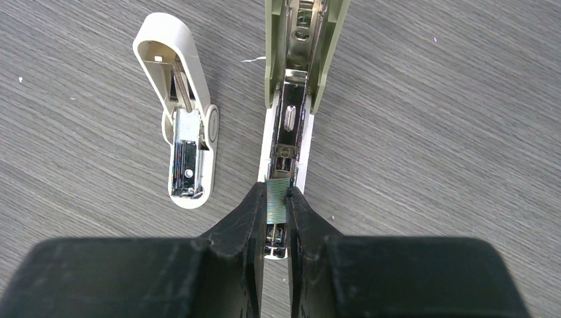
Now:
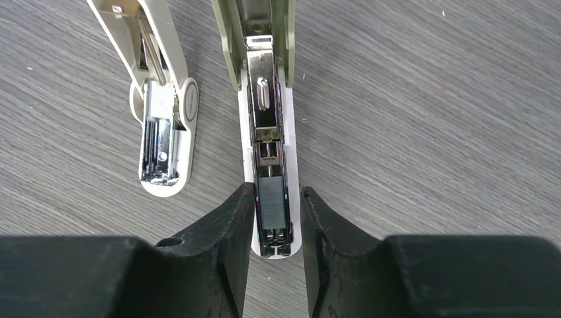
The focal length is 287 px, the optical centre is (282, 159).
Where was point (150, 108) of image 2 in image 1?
[178, 133]
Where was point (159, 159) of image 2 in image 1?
[186, 175]
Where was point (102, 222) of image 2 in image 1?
[135, 232]
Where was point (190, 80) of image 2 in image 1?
[213, 107]
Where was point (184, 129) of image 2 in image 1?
[207, 149]
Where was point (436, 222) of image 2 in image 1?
[435, 227]
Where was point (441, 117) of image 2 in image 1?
[436, 132]
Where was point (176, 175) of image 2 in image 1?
[201, 190]
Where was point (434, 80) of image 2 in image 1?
[429, 99]
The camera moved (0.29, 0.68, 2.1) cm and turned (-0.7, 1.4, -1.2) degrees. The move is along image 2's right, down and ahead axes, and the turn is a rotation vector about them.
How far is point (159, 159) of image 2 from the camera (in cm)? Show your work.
Match in image 1: (186, 175)
Lens distortion: small
With the camera's turn undone = (186, 175) rotated by (0.7, -1.4, 1.2) degrees = (178, 170)
Disparity in x = 178 - 159 = 19 px
Pixels from centre = 178 - 282 = -104 px
Depth = (focal length * move right - pixels from centre * move ahead) / disparity = (287 * 0.29 - (-104) * 2.1) / 19 = (83.23 - (-218.4)) / 19 = 301.63 / 19 = 15.9 cm
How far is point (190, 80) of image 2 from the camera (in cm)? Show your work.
Match in image 1: (213, 107)
Lens distortion: small
With the camera's turn undone = (213, 107) rotated by (0.7, -1.4, 1.2) degrees = (207, 102)
Disparity in y = 102 - 80 = 22 px
Pixels from centre = 102 - 159 = -57 px
Depth = (focal length * move down - pixels from centre * move ahead) / disparity = (287 * 0.68 - (-57) * 2.1) / 22 = (195.16 - (-119.7)) / 22 = 314.86 / 22 = 14.3 cm
